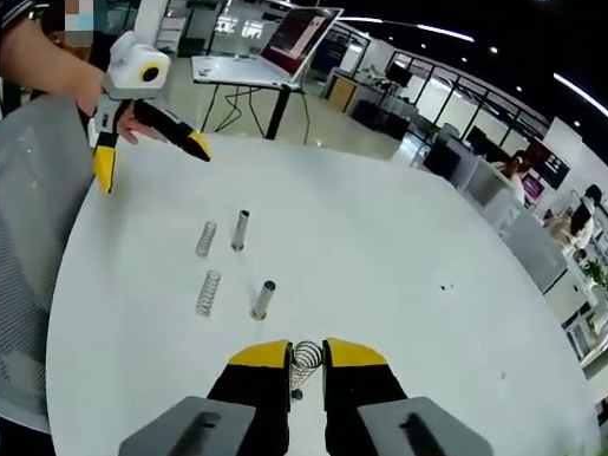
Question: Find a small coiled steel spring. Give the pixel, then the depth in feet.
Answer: (306, 357), 0.4 ft

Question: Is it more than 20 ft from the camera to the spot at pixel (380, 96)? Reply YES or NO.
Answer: NO

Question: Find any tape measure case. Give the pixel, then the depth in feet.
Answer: I don't see the tape measure case anywhere in the frame.

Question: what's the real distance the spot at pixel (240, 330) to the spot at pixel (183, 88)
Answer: 12.1 ft or so.

